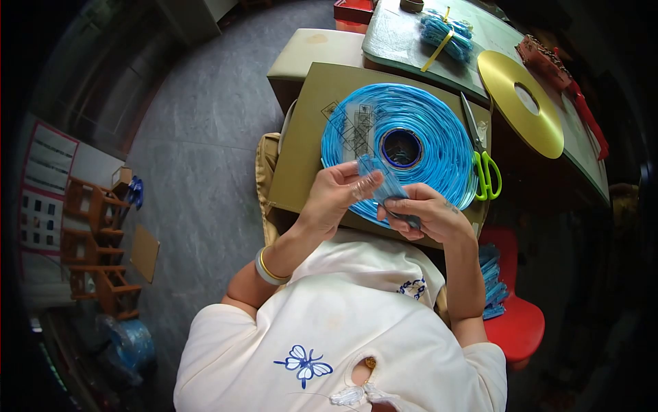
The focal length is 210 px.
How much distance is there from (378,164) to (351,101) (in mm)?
196

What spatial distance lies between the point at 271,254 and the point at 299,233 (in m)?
0.06

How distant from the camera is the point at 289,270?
276 millimetres

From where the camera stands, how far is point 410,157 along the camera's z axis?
0.38 m

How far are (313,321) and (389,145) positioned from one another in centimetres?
34.1

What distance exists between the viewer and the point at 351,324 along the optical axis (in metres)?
0.20

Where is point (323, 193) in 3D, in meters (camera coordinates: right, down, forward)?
(-0.012, -0.021, 0.240)

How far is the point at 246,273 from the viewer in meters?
0.28

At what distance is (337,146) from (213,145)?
1.06m

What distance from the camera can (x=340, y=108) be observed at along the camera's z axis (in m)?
0.22

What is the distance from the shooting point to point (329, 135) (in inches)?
14.26

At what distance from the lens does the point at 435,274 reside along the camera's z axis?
0.37 meters

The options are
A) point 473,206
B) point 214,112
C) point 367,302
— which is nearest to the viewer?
point 367,302

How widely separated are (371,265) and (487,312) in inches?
18.70

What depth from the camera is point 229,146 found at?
3.471 feet

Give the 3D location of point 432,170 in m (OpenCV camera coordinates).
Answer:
(0.180, -0.076, 0.349)

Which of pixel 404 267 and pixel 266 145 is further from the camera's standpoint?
pixel 266 145

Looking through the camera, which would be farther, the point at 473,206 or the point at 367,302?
the point at 473,206

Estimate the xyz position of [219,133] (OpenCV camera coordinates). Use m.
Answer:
(-0.698, -0.476, 1.086)

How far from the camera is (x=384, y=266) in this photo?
1.146ft

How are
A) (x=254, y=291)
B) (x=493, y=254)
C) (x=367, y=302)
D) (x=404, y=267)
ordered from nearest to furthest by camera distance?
(x=367, y=302)
(x=254, y=291)
(x=404, y=267)
(x=493, y=254)

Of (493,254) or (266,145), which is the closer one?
(266,145)

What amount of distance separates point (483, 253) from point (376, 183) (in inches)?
21.74
